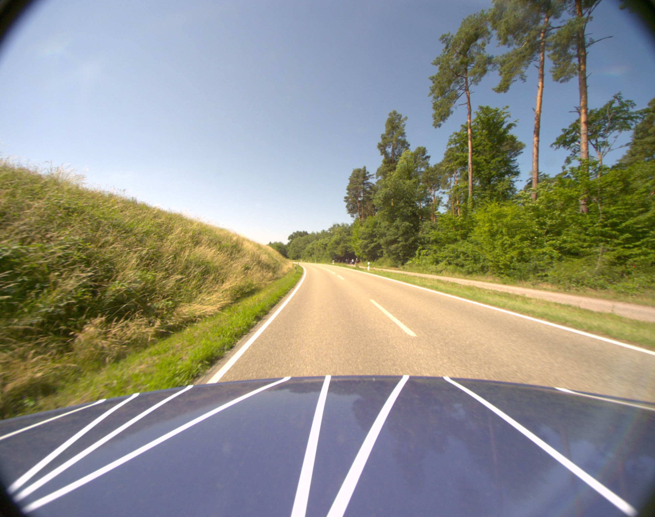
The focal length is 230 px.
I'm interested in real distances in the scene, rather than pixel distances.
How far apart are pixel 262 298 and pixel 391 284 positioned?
7.53 metres

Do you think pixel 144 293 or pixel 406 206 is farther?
pixel 406 206

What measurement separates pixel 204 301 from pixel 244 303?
5.09ft

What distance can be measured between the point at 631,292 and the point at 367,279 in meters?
12.6

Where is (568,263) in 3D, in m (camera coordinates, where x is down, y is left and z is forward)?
(0.18, -16.15, 15.48)

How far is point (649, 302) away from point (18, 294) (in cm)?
1863

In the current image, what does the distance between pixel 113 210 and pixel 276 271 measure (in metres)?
14.2

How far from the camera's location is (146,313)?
19.0 ft

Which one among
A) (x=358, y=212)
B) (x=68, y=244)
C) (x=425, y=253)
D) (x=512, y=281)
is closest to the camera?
(x=68, y=244)

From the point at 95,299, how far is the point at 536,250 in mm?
22310

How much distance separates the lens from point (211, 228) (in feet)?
54.7

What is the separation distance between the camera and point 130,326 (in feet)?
18.2

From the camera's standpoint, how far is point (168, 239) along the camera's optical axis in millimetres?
9535

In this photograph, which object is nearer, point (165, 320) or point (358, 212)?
point (165, 320)

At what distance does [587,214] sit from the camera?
16149 millimetres

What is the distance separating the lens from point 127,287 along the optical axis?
581 cm

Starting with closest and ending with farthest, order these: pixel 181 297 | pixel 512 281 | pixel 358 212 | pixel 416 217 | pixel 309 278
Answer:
1. pixel 181 297
2. pixel 512 281
3. pixel 309 278
4. pixel 416 217
5. pixel 358 212

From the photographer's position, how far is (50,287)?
4.29m

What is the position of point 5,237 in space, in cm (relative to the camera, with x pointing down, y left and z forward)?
(-50, 686, 489)

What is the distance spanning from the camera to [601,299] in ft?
32.7

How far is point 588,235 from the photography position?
13.4 m

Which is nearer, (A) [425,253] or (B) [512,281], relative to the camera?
(B) [512,281]

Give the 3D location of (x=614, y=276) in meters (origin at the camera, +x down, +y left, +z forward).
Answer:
(0.79, -14.42, 11.62)
